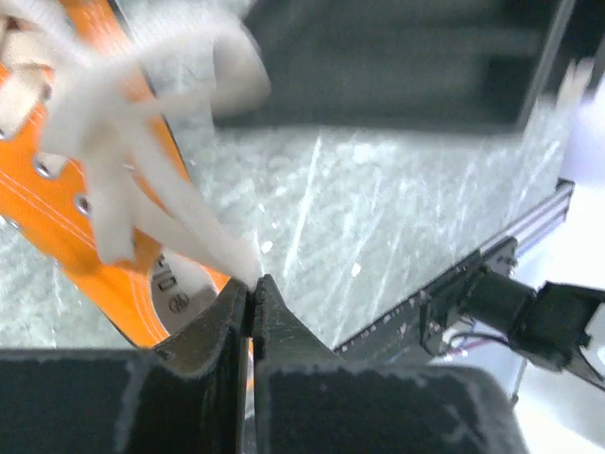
The camera sees point (254, 138) at a depth of 24 centimetres.
Of the two, point (263, 88) and point (207, 63), the one nearest the camera is point (263, 88).
Measured in 3D, the distance from point (545, 28) to point (369, 103) is 4 centimetres.
From where the picture was taken, point (535, 70) is about 10 centimetres away.
Of point (369, 103) and point (101, 295), the camera is farther from point (101, 295).
